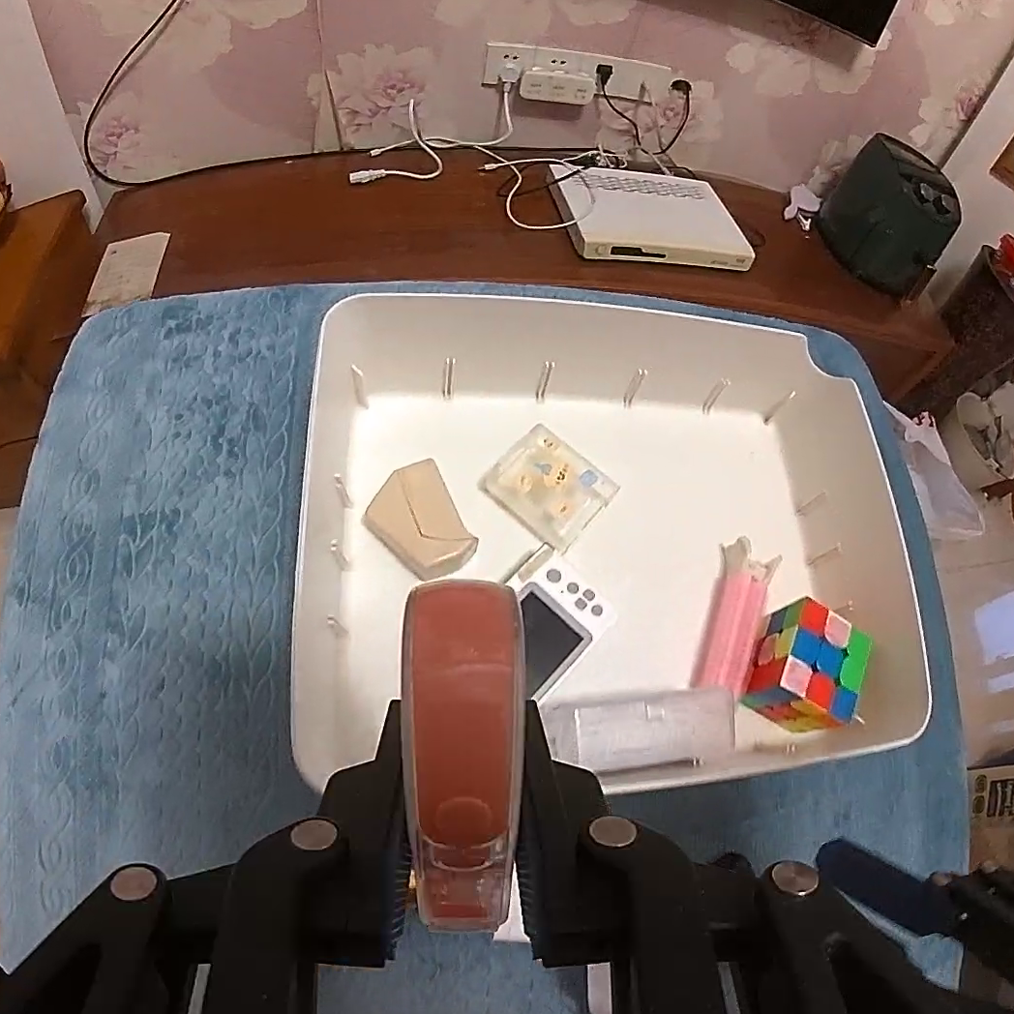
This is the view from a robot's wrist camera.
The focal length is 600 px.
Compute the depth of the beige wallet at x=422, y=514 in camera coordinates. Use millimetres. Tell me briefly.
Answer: Depth: 303 mm.
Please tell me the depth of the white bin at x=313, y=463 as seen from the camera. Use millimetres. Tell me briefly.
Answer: 248 mm or so.
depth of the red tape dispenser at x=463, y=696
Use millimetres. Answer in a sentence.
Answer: I'd say 75 mm.
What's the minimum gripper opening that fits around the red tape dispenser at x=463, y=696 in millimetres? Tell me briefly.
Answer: About 16 mm across.
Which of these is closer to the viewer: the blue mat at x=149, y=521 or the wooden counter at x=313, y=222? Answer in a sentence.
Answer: I'd say the blue mat.
